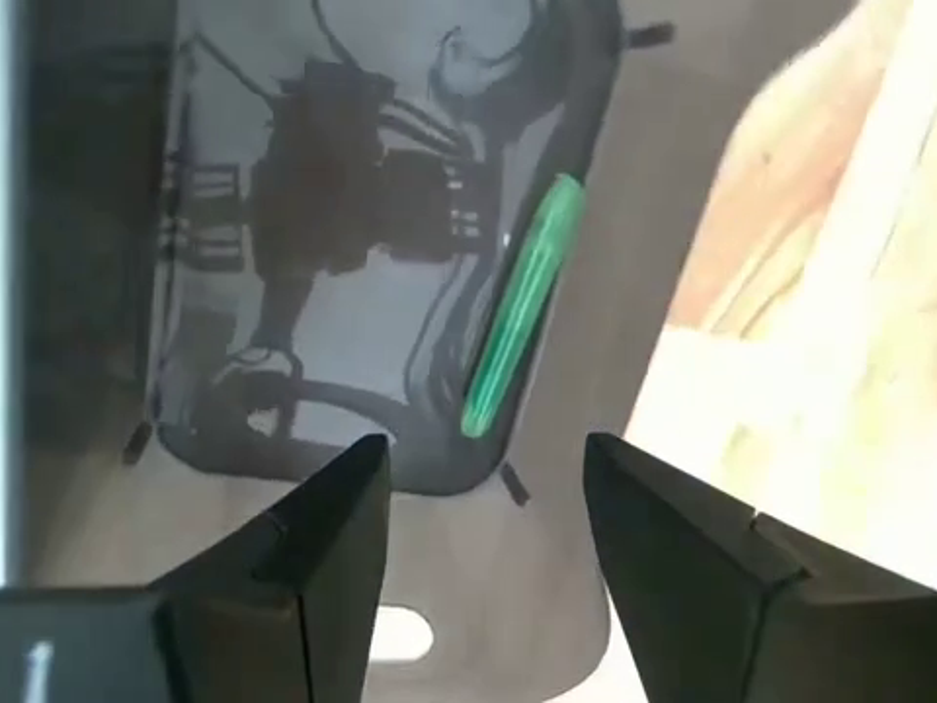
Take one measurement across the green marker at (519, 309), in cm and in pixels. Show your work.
Real size: about 9.2 cm
Edges: (465, 436), (575, 179)
Apparent size = sqrt((575 - 465)^2 + (436 - 179)^2) = 280 px
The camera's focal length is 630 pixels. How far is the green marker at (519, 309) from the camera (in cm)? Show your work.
Distance = focal length * real size / apparent size = 630 * 9.2 / 280 = 20.7 cm
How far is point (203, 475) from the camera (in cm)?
21.2
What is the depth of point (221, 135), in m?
0.174
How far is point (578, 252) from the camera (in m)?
0.206
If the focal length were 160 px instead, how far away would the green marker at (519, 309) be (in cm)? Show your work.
Distance = focal length * real size / apparent size = 160 * 9.2 / 280 = 5.3 cm
